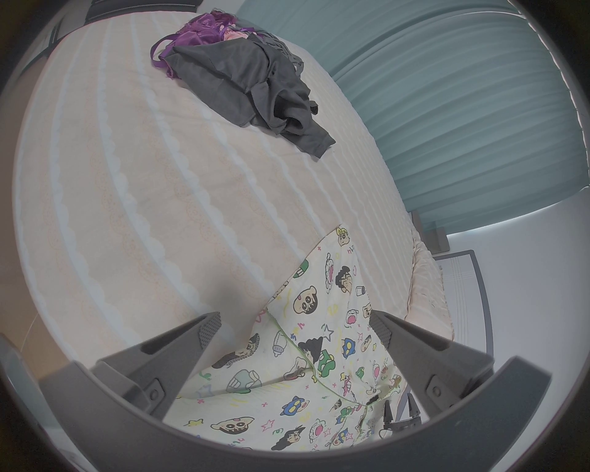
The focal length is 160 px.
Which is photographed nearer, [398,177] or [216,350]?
[216,350]

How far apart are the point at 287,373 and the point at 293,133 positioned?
1.348ft

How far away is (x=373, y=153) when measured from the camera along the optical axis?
0.786m

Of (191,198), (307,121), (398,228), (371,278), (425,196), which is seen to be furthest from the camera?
(425,196)

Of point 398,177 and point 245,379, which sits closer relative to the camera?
point 245,379

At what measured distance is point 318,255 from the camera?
0.264m

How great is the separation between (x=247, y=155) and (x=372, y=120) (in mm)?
1348

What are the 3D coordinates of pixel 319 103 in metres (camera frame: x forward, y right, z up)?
(0.468, 0.090, 0.480)

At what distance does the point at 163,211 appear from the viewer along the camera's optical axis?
14.0cm

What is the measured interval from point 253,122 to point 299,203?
173 mm

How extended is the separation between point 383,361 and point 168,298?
0.512m

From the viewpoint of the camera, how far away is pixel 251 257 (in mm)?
197

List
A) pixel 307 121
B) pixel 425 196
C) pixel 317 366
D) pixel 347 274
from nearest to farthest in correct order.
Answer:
1. pixel 317 366
2. pixel 307 121
3. pixel 347 274
4. pixel 425 196

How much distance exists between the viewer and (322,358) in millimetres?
221

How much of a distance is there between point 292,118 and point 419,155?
1.332 metres

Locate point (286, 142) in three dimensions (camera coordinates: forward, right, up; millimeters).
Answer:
(296, -16, 191)

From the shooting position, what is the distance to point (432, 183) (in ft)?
3.451

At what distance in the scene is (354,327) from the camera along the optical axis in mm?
298

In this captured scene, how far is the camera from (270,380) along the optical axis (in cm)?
15.9

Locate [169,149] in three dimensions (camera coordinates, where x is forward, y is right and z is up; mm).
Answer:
(151, -157, 109)

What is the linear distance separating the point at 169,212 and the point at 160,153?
0.260 ft

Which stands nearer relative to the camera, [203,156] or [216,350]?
[216,350]

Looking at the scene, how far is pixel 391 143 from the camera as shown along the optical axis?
1066 mm
